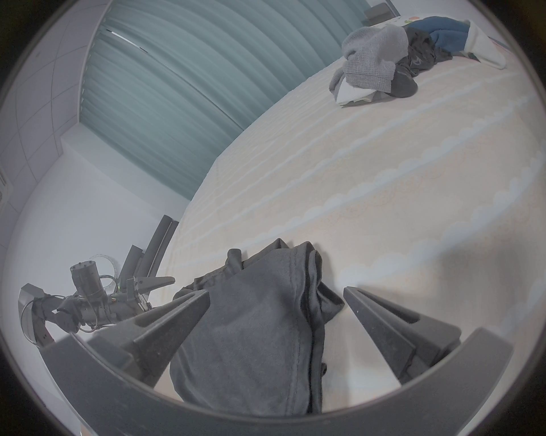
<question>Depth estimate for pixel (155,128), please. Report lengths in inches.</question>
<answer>Its depth is about 51.8 in.</answer>
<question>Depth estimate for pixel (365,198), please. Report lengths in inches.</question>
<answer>Its depth is about 5.0 in.</answer>
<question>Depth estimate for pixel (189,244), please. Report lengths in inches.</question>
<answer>Its depth is about 18.1 in.</answer>
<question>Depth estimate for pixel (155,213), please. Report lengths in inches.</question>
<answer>Its depth is about 78.0 in.</answer>
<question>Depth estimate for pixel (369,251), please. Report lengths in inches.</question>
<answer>Its depth is about 4.0 in.</answer>
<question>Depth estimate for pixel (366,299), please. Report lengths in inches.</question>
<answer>Its depth is about 2.7 in.</answer>
